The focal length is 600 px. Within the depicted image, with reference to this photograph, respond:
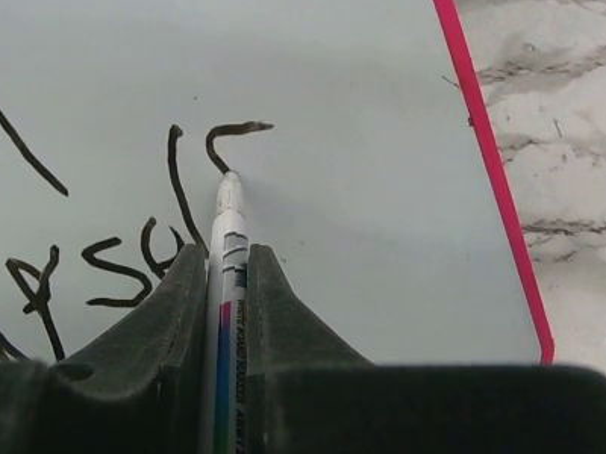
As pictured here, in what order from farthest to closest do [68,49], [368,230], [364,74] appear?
[368,230], [364,74], [68,49]

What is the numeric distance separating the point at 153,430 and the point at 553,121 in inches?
12.64

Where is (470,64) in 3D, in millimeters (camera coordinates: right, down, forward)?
(53, -52, 190)

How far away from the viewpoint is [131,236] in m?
0.186

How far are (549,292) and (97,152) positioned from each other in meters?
0.239

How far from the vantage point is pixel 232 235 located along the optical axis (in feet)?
0.501

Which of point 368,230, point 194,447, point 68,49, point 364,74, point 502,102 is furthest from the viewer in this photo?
point 502,102

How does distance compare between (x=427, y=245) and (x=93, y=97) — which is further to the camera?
(x=427, y=245)

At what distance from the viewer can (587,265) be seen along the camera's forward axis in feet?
1.031

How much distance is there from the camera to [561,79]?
341 mm

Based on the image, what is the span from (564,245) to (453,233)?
125 mm

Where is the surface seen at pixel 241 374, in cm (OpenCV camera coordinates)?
(-1.1, 2.6, 10.7)

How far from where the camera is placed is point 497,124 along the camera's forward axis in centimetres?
33.8

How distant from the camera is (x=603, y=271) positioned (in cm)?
31.3

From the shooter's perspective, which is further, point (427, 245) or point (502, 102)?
point (502, 102)

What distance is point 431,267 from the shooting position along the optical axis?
22.7cm

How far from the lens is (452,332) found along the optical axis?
247 mm

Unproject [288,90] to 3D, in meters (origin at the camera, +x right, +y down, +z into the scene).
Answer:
(-0.004, -0.041, 0.177)

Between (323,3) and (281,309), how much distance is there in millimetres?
102

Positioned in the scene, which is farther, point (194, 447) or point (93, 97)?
point (93, 97)

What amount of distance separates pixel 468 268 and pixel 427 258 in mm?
19

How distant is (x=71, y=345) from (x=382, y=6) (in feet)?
0.489

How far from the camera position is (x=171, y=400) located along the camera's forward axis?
78mm
